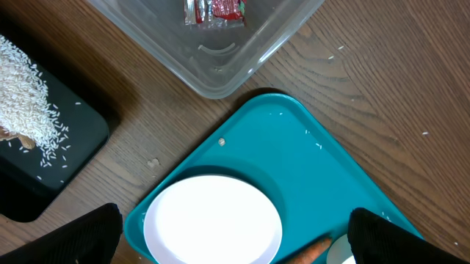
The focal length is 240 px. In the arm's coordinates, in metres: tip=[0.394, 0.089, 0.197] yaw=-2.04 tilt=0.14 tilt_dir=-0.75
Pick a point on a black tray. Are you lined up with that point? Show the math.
Black tray: at (28, 193)
Going straight down, the gripper lands at: (228, 108)
Gap right in the image ≈ -0.267 m
Gap up in the image ≈ -0.117 m
Image right, in the arm's axes = (cos(yaw), sin(yaw)) = (cos(-2.04), sin(-2.04)) = (-0.452, -0.892)
Image up, in the arm's axes = (-sin(yaw), cos(yaw)) = (0.892, -0.452)
Move = gap right × image right + gap up × image up = -0.267 × (-0.452, -0.892) + (-0.117) × (0.892, -0.452) = (0.016, 0.291) m
New position = tip + move = (0.394, 0.089) + (0.016, 0.291) = (0.410, 0.380) m
Length of the move = √(0.016² + 0.291²) = 0.291 m
Lined up (within 0.02 m)? 0.291 ≥ 0.02, so no
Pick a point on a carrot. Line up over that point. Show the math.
Carrot: at (319, 248)
Going straight down, the gripper lands at: (228, 108)
Gap right in the image ≈ 0.130 m
Gap up in the image ≈ -0.202 m
Image right, in the arm's axes = (cos(yaw), sin(yaw)) = (cos(-2.04), sin(-2.04)) = (-0.452, -0.892)
Image up, in the arm's axes = (-sin(yaw), cos(yaw)) = (0.892, -0.452)
Move = gap right × image right + gap up × image up = 0.130 × (-0.452, -0.892) + (-0.202) × (0.892, -0.452) = (-0.239, -0.025) m
New position = tip + move = (0.394, 0.089) + (-0.239, -0.025) = (0.155, 0.064) m
Length of the move = √((-0.239)² + (-0.025)²) = 0.240 m
Already lined up (within 0.02 m)? 0.240 ≥ 0.02, so no
